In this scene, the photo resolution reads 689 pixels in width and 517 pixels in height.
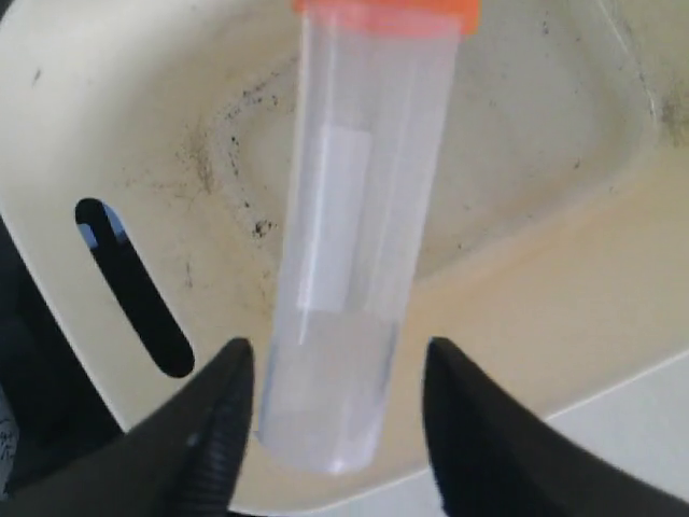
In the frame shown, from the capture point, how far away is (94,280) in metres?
0.188

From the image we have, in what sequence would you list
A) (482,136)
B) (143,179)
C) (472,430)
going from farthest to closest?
(482,136)
(143,179)
(472,430)

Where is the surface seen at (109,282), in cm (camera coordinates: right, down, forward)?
(-8.8, 1.7, 20.1)

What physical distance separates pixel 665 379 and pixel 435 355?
0.743 ft

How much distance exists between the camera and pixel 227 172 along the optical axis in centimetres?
29.8

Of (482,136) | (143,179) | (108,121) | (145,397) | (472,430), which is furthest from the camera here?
(482,136)

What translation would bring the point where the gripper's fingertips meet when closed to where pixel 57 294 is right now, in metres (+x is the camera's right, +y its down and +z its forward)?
(-0.091, -0.013, 0.052)

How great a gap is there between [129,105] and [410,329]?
6.58 inches

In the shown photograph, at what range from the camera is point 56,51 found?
0.577ft

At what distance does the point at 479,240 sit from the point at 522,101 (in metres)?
0.074

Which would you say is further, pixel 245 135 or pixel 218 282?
pixel 245 135

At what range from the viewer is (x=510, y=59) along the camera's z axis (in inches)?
10.62

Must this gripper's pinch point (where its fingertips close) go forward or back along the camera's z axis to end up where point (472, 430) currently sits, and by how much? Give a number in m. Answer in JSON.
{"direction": "back", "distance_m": 0.038}

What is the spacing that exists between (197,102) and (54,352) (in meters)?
0.175

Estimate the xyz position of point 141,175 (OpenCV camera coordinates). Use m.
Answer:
(-0.091, -0.028, 0.242)

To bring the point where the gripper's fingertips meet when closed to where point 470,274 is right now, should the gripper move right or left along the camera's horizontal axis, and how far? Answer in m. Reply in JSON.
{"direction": "right", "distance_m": 0.068}

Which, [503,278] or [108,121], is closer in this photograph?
[108,121]

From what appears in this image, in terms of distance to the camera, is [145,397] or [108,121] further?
[108,121]

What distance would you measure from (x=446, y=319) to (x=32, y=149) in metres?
0.188

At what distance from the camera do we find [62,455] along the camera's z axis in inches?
12.91

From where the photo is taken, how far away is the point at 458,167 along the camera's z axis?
0.916 feet

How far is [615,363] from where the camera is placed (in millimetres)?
152

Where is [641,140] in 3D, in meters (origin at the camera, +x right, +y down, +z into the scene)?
(0.147, -0.047, 0.263)

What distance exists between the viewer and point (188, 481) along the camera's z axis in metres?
0.067

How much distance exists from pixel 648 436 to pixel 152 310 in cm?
25.3

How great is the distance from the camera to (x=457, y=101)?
0.906 feet

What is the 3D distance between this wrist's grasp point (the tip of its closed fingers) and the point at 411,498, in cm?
21.0
